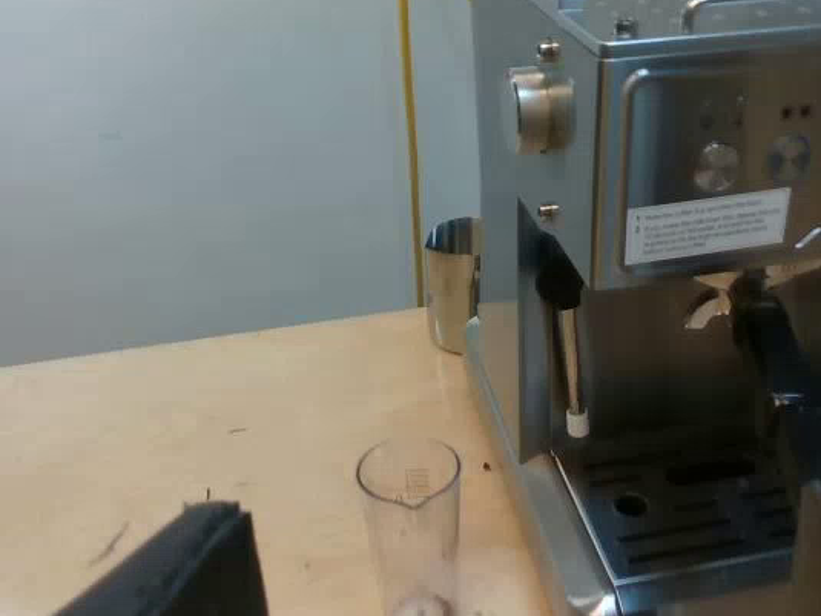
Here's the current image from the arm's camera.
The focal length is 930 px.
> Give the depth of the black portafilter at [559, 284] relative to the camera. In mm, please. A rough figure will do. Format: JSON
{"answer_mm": 484}
